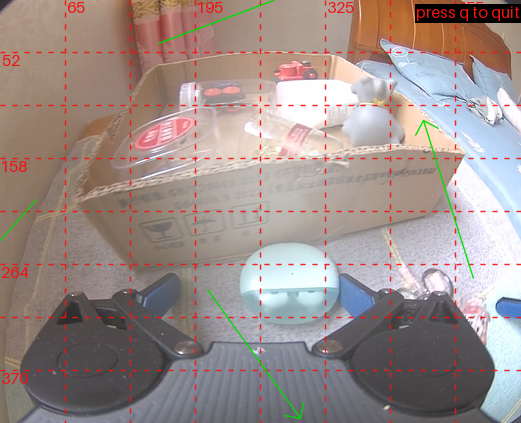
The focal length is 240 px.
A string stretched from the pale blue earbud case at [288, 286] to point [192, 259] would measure 2.6 inches.
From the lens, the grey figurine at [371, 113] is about 7.2 inches away.
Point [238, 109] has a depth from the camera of 10.2 inches.
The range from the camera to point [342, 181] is 4.9 inches.
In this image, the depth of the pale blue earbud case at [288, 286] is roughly 4.8 inches.
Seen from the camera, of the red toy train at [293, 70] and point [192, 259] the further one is the red toy train at [293, 70].
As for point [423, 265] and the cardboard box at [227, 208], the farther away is point [423, 265].
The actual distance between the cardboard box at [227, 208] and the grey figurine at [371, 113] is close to 6.2 inches.
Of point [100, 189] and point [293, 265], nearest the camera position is point [100, 189].
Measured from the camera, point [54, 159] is 9.1 inches away.
